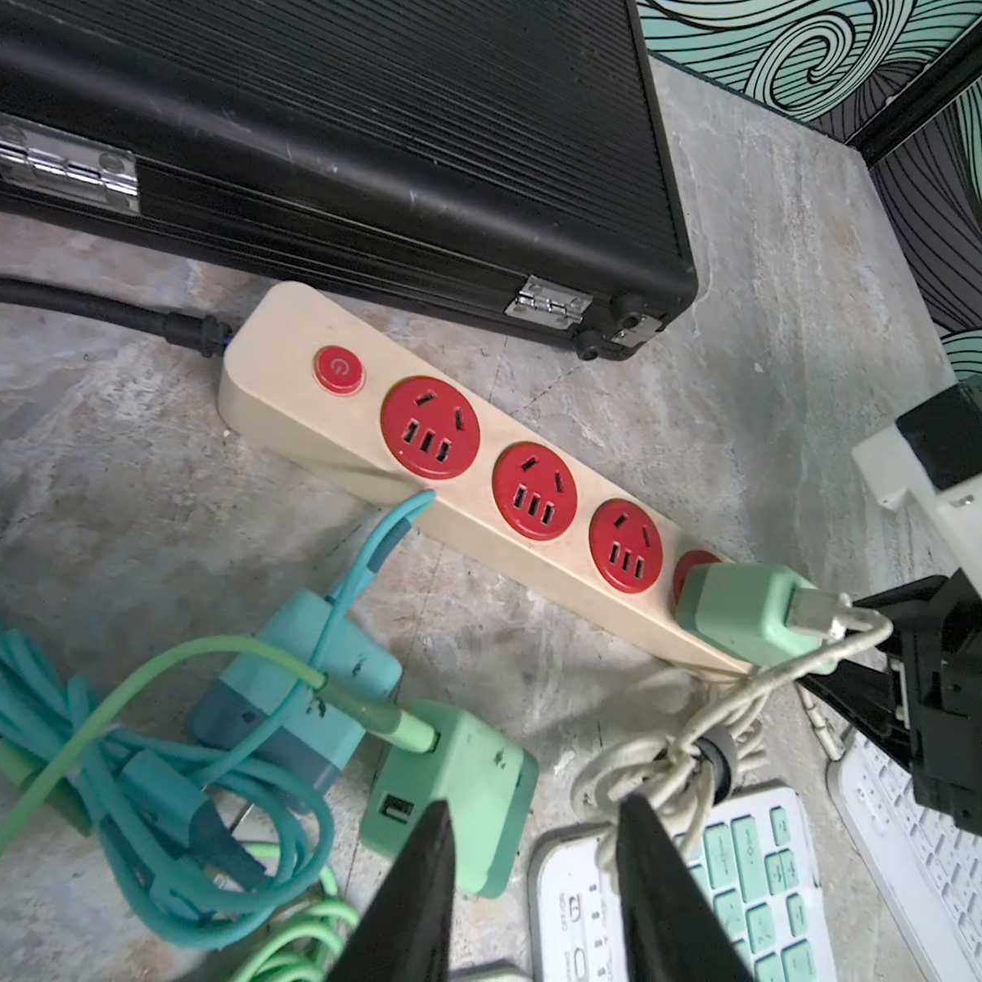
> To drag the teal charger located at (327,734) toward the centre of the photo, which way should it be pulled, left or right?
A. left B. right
B
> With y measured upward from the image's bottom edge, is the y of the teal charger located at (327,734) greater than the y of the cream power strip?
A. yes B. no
B
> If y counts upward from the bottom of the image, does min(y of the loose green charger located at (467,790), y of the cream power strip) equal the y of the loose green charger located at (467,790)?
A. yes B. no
A
